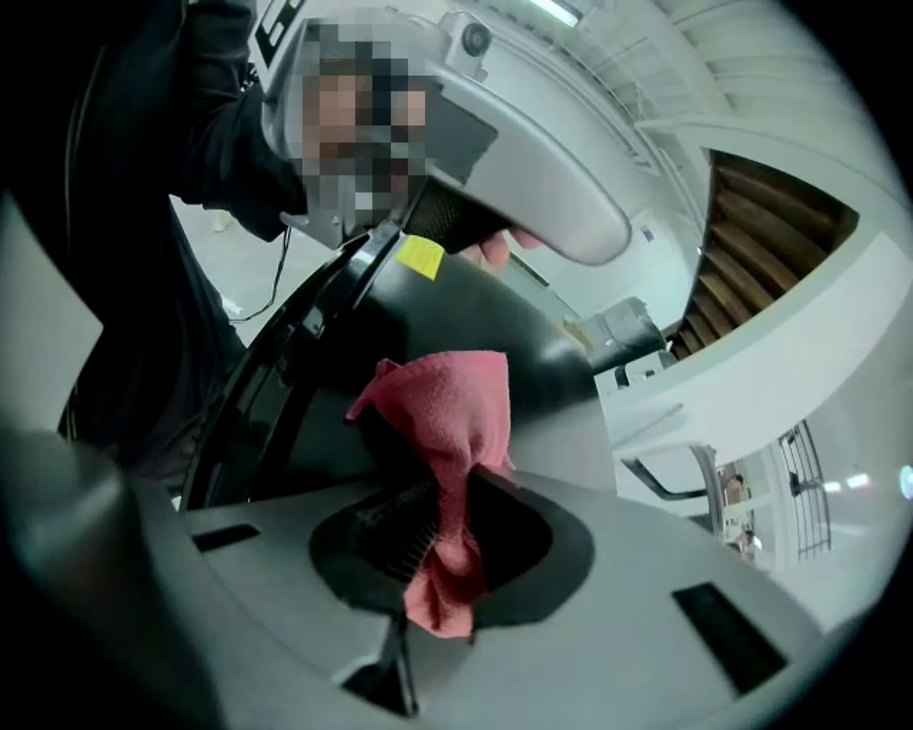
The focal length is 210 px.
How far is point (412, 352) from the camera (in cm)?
15.6
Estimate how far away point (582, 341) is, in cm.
181.1
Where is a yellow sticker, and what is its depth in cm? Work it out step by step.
Location: (421, 257)
Edge pixels: (401, 244), (438, 264)
Apparent size = sqrt((438 - 401)^2 + (264 - 244)^2) = 42 px
True size ≈ 4.4 cm
Depth = focal length * true size / apparent size = 210 * 4.4 / 42 = 22.0 cm
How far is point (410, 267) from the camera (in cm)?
19.7
